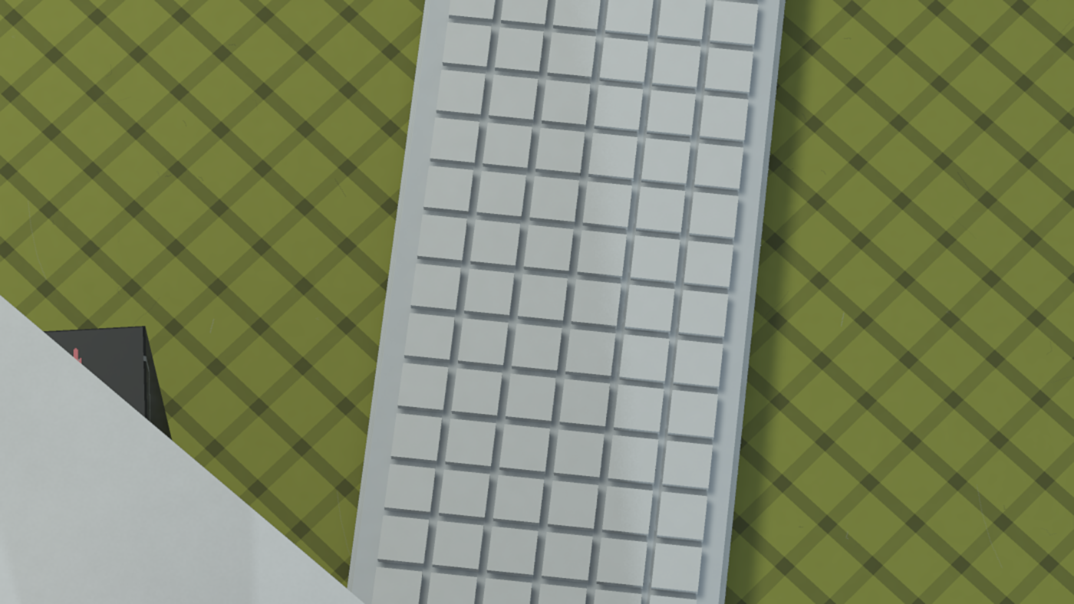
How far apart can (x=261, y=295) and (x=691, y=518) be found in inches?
7.03

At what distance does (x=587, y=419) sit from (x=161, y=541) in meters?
0.650

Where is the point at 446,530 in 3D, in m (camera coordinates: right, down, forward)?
(-0.031, 0.079, 1.609)

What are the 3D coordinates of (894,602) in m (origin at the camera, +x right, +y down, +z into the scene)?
(0.124, 0.104, 1.617)

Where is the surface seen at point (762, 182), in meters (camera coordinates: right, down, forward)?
(0.080, -0.043, 1.660)

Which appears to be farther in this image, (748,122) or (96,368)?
(748,122)

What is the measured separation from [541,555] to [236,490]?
112mm

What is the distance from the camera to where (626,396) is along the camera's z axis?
1626 millimetres

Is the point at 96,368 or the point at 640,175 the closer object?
the point at 96,368

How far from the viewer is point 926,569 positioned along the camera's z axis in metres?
1.621

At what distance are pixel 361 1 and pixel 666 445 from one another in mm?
211

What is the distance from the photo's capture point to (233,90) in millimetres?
1692

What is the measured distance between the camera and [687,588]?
160.0cm

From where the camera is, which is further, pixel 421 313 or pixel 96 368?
pixel 421 313

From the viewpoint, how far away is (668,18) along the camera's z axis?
168.1cm

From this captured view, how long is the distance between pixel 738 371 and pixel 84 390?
0.661 meters

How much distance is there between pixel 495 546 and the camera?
160.6 cm

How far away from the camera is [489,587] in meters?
1.601

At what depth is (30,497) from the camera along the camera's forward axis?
985 mm

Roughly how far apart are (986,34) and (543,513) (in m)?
0.250

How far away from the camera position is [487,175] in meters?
1.658
